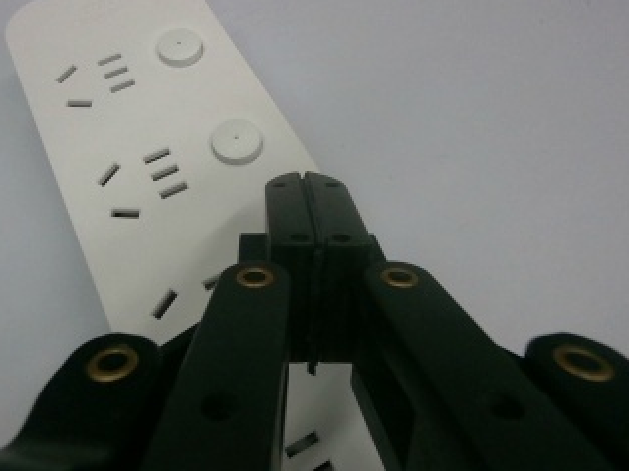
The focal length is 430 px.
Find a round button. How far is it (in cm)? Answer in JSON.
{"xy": [235, 144], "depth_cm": 12.5}
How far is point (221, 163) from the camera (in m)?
0.125
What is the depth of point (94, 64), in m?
0.141
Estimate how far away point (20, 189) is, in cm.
15.5
